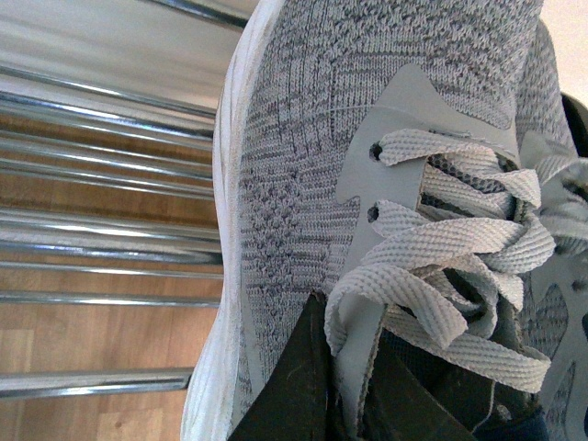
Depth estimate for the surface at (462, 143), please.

8.2cm

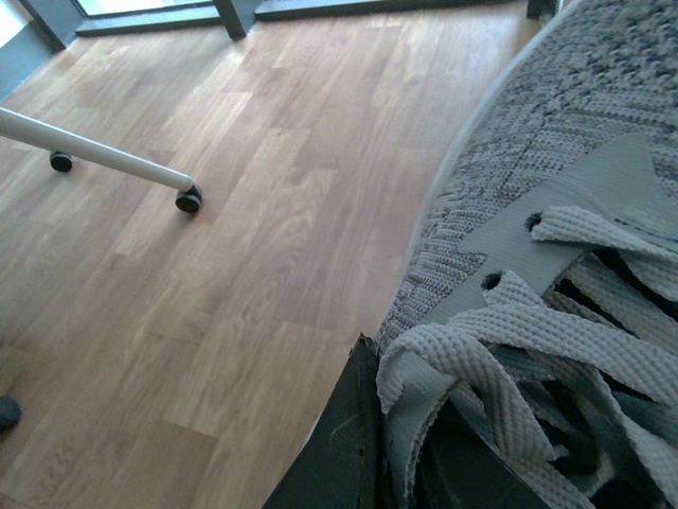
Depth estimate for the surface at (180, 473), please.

57.5cm

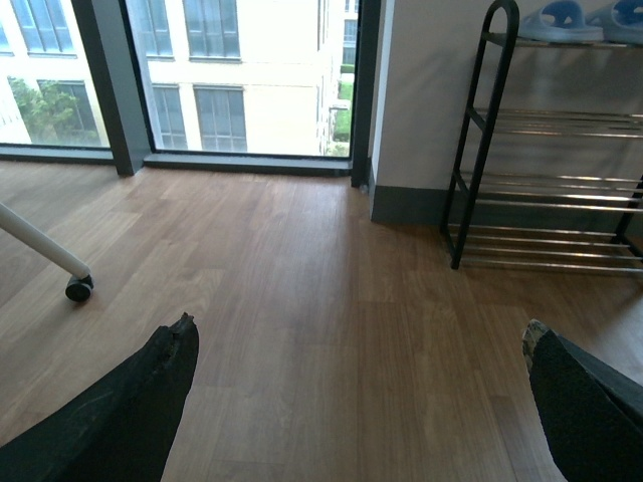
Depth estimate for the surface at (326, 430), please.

62.7cm

